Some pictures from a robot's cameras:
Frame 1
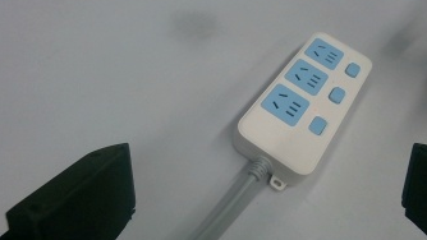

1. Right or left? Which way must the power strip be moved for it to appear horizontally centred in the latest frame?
left
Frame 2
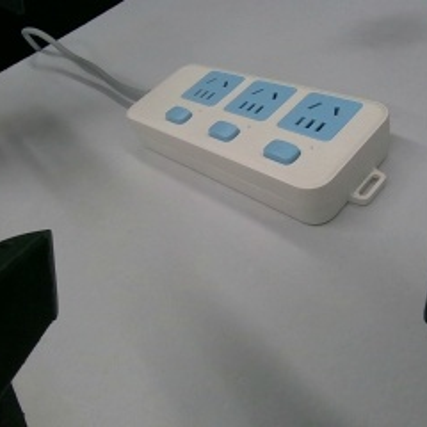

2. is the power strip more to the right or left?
right
